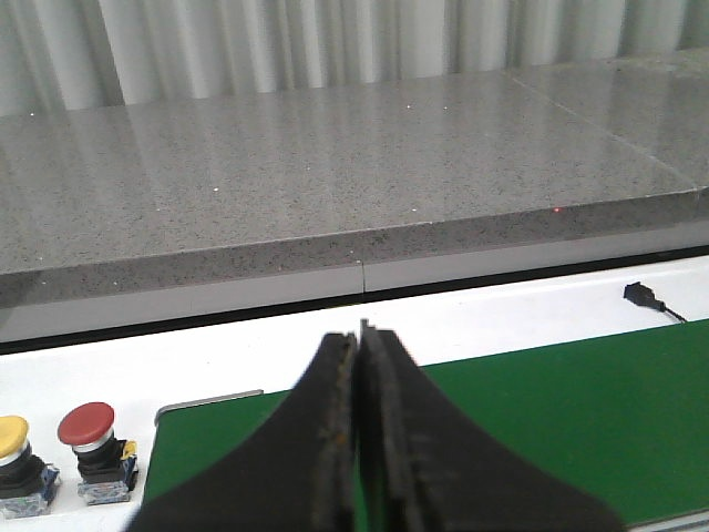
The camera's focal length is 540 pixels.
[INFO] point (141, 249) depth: 57 cm.
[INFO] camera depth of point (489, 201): 61 cm.
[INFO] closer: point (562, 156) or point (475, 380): Point (475, 380).
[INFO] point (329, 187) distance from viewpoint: 67 cm.
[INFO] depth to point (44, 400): 52 cm.
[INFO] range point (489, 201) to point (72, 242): 46 cm.
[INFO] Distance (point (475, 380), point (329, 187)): 34 cm.
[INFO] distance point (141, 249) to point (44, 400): 17 cm.
